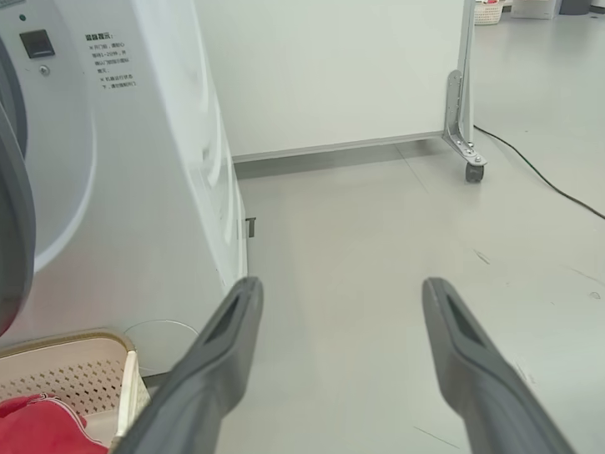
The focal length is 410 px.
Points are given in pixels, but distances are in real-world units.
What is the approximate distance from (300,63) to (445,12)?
1.095 ft

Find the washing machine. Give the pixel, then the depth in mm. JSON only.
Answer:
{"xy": [159, 161], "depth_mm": 396}

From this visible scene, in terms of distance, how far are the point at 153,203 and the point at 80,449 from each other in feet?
0.939

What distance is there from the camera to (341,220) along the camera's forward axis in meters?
0.904

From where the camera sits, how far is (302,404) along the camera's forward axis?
53.6cm

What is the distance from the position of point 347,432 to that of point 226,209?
344 millimetres

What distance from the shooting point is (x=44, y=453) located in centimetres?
40.3

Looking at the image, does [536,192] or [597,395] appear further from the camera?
[536,192]

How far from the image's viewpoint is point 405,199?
3.126ft

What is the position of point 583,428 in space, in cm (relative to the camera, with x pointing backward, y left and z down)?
(-46.6, -34.6, 24.8)

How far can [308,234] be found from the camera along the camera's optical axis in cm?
86.5

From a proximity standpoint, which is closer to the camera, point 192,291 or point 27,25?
point 27,25

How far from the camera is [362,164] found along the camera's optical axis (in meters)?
1.119

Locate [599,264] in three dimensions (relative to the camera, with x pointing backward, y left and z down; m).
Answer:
(-0.707, -0.540, 0.068)

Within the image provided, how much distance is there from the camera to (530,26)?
2.479 meters

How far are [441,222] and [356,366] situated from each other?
418 mm

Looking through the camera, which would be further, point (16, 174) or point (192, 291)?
point (192, 291)

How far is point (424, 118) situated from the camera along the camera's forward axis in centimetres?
105.0
